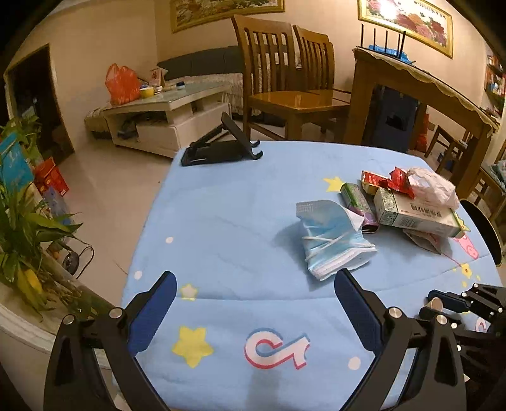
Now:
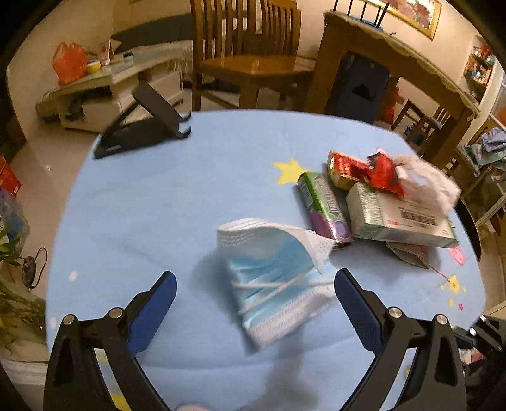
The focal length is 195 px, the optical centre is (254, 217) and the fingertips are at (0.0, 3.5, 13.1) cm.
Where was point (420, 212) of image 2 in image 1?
[428, 207]
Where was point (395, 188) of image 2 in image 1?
[406, 191]
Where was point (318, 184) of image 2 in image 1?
[354, 190]
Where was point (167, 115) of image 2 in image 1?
[244, 140]
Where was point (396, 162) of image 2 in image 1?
[408, 174]
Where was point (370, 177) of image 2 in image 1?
[388, 184]
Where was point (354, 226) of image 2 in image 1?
[379, 215]
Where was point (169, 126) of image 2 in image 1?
[247, 149]
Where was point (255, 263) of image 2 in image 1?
[317, 224]
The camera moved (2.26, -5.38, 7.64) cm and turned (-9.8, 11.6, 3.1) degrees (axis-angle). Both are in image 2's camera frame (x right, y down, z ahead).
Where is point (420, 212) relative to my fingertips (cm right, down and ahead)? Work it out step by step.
Same point in image 1: (428, 207)
Lens distortion: too large to triangulate
Depth by eye ~ 13.8 cm
Right of the camera ~ 16.3 cm
Down from the camera ~ -0.5 cm
Offset = (right, down, depth) - fingertips = (16.3, -0.5, 13.8) - (0.0, 3.5, 13.1) = (16.3, -4.0, 0.7) cm
If I closed now, would that point be between the fingertips? no
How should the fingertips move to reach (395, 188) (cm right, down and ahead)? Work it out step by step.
Same point in image 1: (406, 191)
Lens distortion: too large to triangulate
Depth by eye ~ 14.2 cm
Right of the camera ~ 12.8 cm
Down from the camera ~ -2.6 cm
Offset = (right, down, depth) - fingertips = (12.8, -2.6, 14.2) - (0.0, 3.5, 13.1) = (12.8, -6.1, 1.1) cm
If I closed now, would that point be between the fingertips? no
